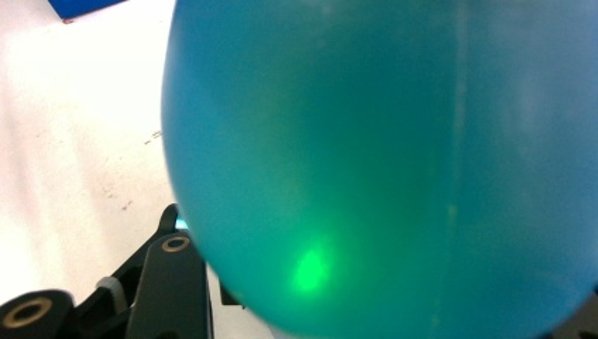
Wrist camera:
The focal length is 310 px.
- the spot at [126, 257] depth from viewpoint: 18.4 cm
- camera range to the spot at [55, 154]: 22.3 cm
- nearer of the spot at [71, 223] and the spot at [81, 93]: The spot at [71, 223]
